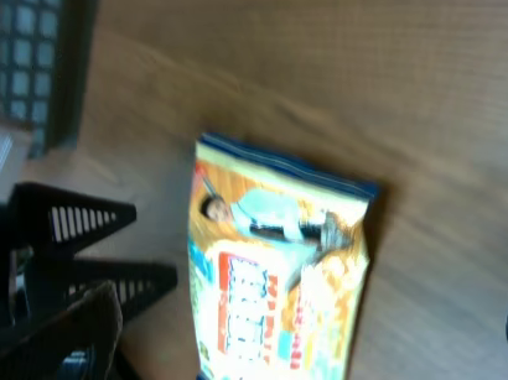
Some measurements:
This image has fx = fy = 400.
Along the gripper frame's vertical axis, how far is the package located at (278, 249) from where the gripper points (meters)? For the arm to point straight at the package located at (278, 249), its up/down shift in the gripper frame is 0.086 metres down.
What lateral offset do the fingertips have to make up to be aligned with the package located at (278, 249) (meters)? The arm's lateral step to align the jaws with the package located at (278, 249) is 0.021 metres to the left.
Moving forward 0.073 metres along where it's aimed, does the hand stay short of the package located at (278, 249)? yes
